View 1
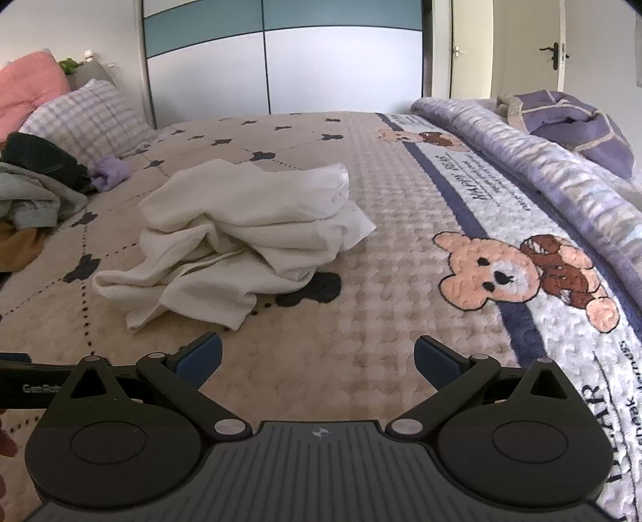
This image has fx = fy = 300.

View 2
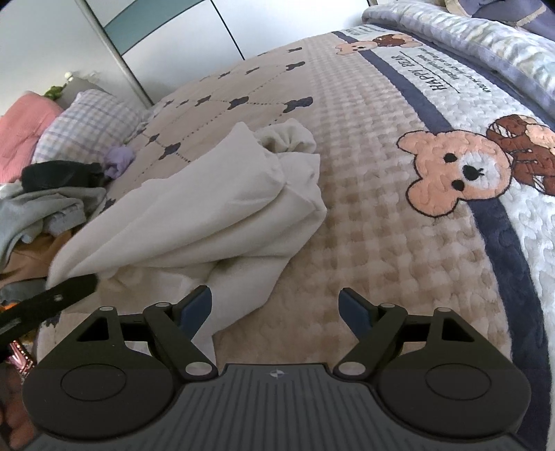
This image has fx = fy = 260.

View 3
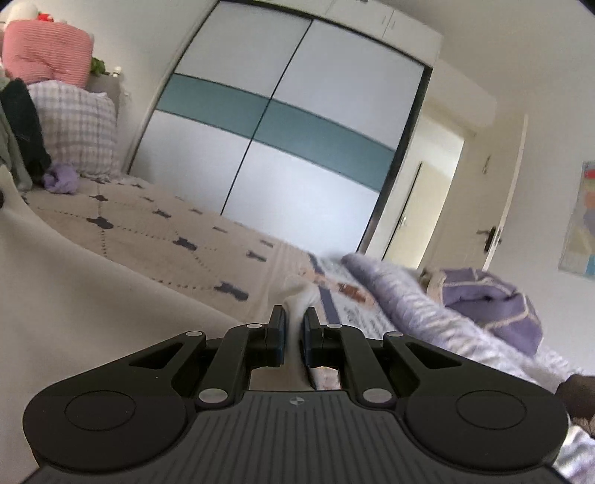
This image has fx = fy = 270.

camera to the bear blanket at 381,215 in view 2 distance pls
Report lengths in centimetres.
21.4 cm

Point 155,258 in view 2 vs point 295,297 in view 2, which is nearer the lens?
point 155,258 in view 2

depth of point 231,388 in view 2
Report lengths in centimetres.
4.9 cm

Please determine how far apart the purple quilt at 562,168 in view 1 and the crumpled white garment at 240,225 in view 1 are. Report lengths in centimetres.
52.9 cm

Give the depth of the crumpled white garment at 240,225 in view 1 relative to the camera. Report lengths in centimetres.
26.9 cm

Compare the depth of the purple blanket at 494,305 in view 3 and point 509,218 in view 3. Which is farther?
point 509,218 in view 3

